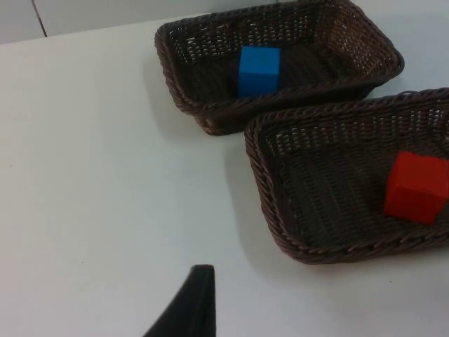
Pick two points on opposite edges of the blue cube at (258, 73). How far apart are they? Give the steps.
Physical span ≈ 5.0 cm
Endpoints: (237, 72), (278, 74)
Span in pixels = √((278 − 237)² + (74 − 72)²) = 41 px
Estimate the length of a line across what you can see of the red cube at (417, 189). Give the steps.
Physical span ≈ 6.7 cm
Endpoints: (411, 220), (424, 156)
Span in pixels = √((424 − 411)² + (220 − 156)²) = 65 px
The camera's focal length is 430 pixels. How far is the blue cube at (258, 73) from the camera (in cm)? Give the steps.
Depth = focal length × physical span ÷ span in pixels = 430 × 5.0 ÷ 41 = 52.4 cm
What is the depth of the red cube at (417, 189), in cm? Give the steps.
Depth = focal length × physical span ÷ span in pixels = 430 × 6.7 ÷ 65 = 44.3 cm
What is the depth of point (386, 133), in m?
0.515
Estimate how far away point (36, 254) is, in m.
0.444
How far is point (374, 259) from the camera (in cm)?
43.8
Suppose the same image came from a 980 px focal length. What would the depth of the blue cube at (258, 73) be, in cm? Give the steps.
Depth = focal length × physical span ÷ span in pixels = 980 × 5.0 ÷ 41 = 119.5 cm
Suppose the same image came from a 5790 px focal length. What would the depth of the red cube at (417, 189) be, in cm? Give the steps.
Depth = focal length × physical span ÷ span in pixels = 5790 × 6.7 ÷ 65 = 596.8 cm
